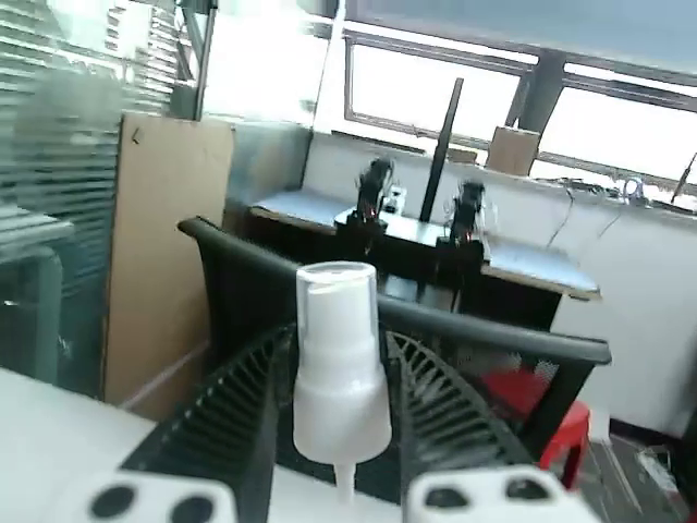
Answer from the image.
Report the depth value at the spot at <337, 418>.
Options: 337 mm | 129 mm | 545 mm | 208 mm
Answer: 129 mm
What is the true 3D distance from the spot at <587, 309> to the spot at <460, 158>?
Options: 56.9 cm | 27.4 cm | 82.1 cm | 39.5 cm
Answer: 82.1 cm
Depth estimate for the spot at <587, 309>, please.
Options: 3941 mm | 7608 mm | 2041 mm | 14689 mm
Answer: 2041 mm
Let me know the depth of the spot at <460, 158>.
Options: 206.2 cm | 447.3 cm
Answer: 206.2 cm
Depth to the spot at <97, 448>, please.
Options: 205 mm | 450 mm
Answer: 450 mm
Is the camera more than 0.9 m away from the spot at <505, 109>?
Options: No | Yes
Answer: Yes
